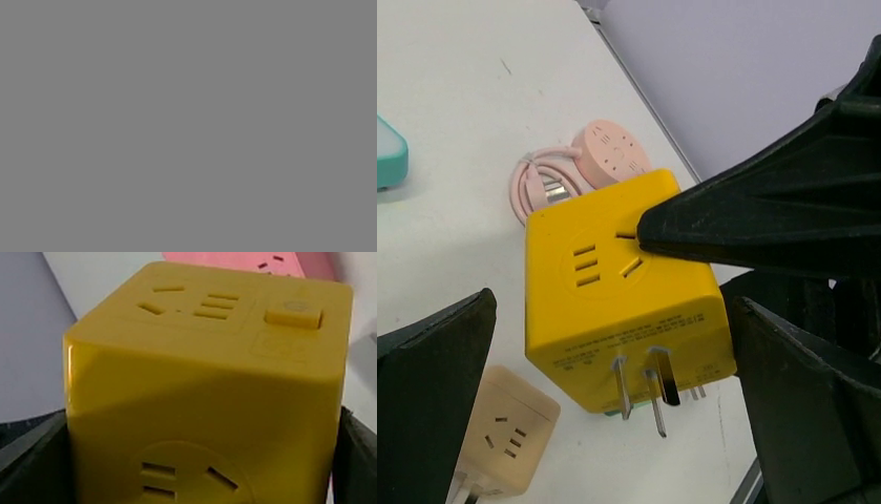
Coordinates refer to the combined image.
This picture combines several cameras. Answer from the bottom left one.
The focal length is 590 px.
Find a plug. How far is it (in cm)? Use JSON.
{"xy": [206, 410], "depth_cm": 11.8}
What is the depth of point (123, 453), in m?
0.127
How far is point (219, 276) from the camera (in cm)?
15.9
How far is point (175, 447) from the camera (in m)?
0.124
